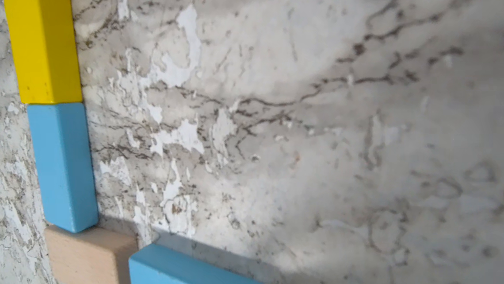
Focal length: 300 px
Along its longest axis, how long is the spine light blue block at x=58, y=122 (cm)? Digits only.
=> 5.7
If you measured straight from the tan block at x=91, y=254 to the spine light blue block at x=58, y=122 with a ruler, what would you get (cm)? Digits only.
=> 5.9
